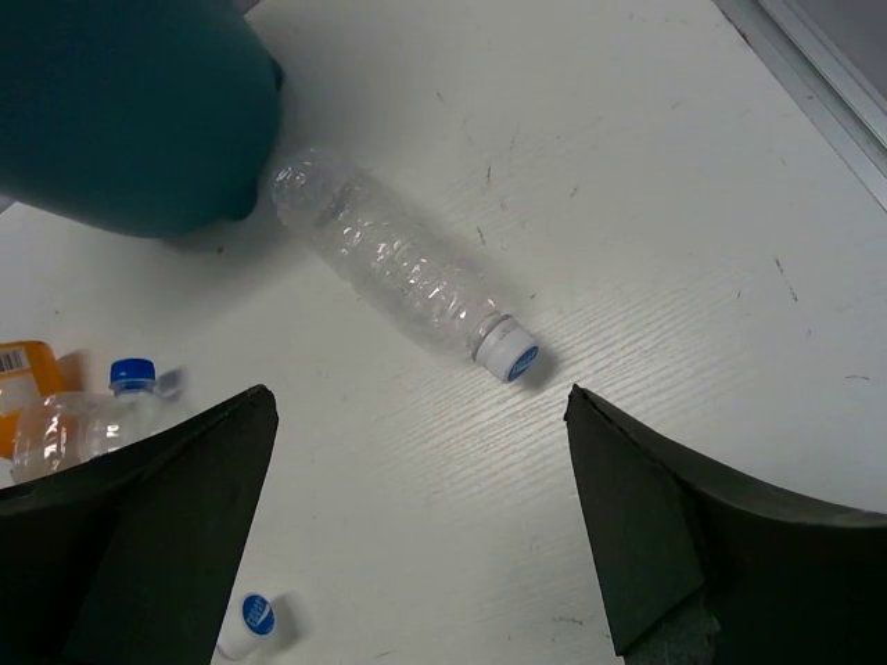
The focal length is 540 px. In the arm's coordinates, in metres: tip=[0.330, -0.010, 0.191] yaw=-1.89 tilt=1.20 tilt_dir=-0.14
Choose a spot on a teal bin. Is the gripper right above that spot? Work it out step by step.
Teal bin: at (140, 110)
Going straight down, the gripper lands at: (564, 450)
Offset right in the picture ~ -0.218 m
Offset up in the picture ~ 0.200 m
Picture right, in the arm's axes = (cos(yaw), sin(yaw)) = (cos(-1.89), sin(-1.89)) = (-0.314, -0.949)
Picture up, in the arm's axes = (-sin(yaw), cos(yaw)) = (0.949, -0.314)
Move = offset right * picture right + offset up * picture up = -0.218 * (-0.314, -0.949) + 0.200 * (0.949, -0.314) = (0.258, 0.144) m
Goal = tip + move = (0.330, -0.010) + (0.258, 0.144) = (0.588, 0.134) m
Distance to move = sqrt(0.258**2 + 0.144**2) = 0.295 m
Lined up (within 0.02 m)? 0.295 >= 0.02, so no
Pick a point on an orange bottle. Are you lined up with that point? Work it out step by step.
Orange bottle: at (29, 367)
Going straight down, the gripper lands at: (564, 450)
Offset right in the picture ~ -0.422 m
Offset up in the picture ~ 0.073 m
Picture right, in the arm's axes = (cos(yaw), sin(yaw)) = (cos(-1.89), sin(-1.89)) = (-0.314, -0.949)
Picture up, in the arm's axes = (-sin(yaw), cos(yaw)) = (0.949, -0.314)
Move = offset right * picture right + offset up * picture up = -0.422 * (-0.314, -0.949) + 0.073 * (0.949, -0.314) = (0.202, 0.378) m
Goal = tip + move = (0.330, -0.010) + (0.202, 0.378) = (0.532, 0.368) m
Distance to move = sqrt(0.202**2 + 0.378**2) = 0.429 m
Lined up (within 0.02 m)? 0.429 >= 0.02, so no
